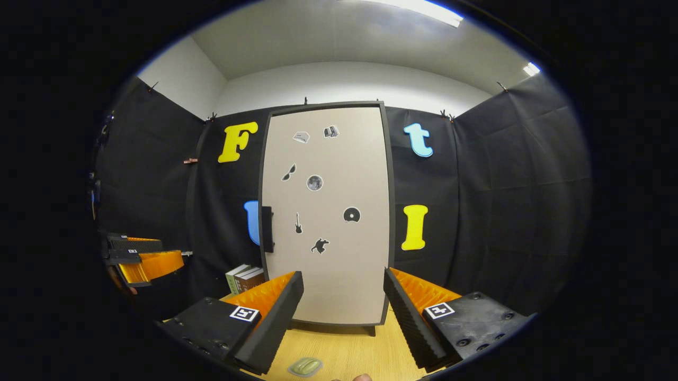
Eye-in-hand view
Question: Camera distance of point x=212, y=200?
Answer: The camera is 80.3 centimetres from point x=212, y=200.

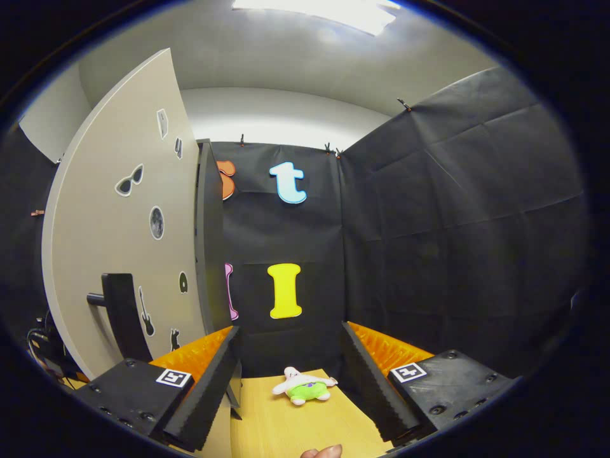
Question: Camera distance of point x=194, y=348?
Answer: The camera is 8.8 centimetres from point x=194, y=348.

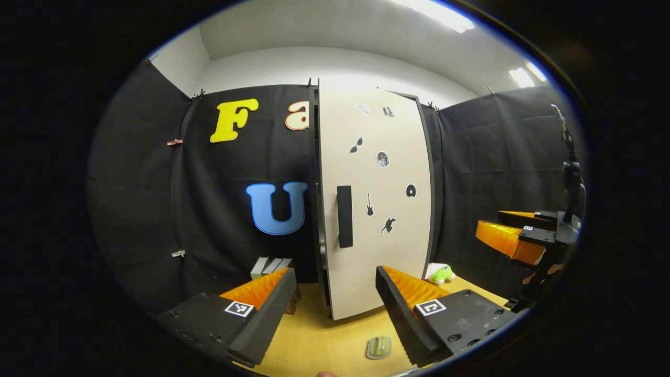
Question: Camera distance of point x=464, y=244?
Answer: The camera is 100.0 centimetres from point x=464, y=244.

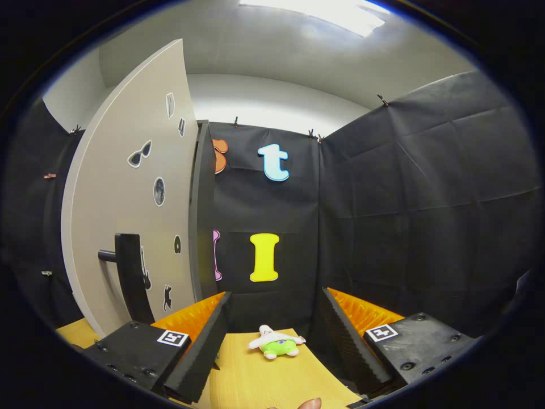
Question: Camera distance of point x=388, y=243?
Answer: The camera is 62.3 centimetres from point x=388, y=243.

